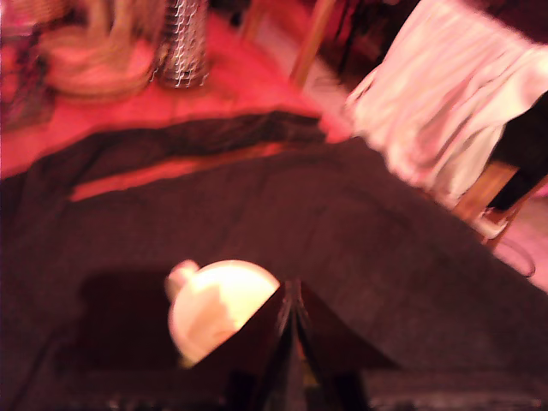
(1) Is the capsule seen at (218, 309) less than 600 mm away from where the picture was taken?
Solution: yes
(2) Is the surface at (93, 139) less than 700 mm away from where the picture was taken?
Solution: yes
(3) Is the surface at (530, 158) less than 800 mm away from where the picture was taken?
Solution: yes
